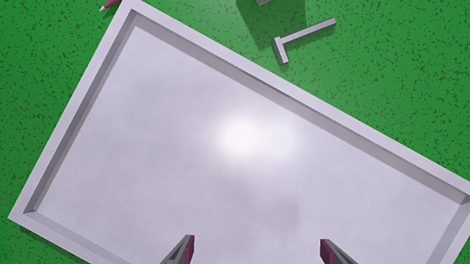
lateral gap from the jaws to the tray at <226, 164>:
0.7 inches left.
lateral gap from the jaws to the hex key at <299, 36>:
1.1 inches right.
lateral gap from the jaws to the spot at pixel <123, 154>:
3.3 inches left.
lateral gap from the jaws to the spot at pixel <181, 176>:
1.8 inches left.
